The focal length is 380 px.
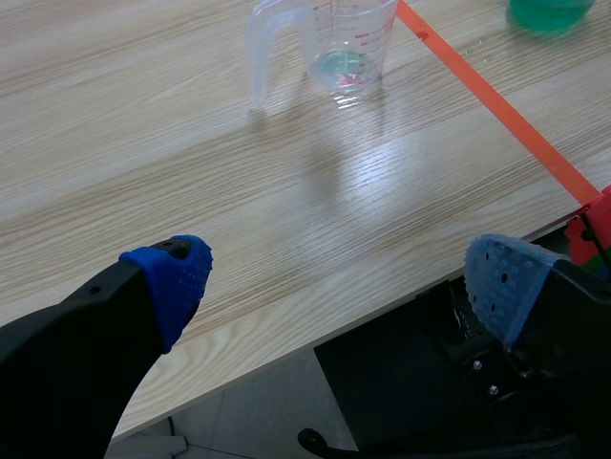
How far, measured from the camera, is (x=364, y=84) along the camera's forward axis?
0.346 m

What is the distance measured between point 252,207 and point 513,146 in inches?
8.76

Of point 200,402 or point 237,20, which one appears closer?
point 200,402

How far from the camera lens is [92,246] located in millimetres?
295

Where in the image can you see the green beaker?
[549, 12]

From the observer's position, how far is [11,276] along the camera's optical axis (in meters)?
0.287

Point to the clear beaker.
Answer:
(334, 39)

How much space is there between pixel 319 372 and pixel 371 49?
0.791 m

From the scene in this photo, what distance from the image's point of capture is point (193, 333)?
0.259 metres

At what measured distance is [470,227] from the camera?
282 mm

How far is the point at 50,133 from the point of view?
1.157ft

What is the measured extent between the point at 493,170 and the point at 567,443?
28.5 centimetres

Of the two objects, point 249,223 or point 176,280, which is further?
point 249,223

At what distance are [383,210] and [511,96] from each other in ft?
0.560

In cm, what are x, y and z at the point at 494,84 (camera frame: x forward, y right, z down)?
(34.4, 17.1, -14.1)

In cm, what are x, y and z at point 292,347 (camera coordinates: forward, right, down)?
(25.1, -1.1, 7.4)

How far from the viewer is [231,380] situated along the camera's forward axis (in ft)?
0.803

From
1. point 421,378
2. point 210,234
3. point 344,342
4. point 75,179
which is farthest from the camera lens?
point 344,342

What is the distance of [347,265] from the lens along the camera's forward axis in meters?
0.275
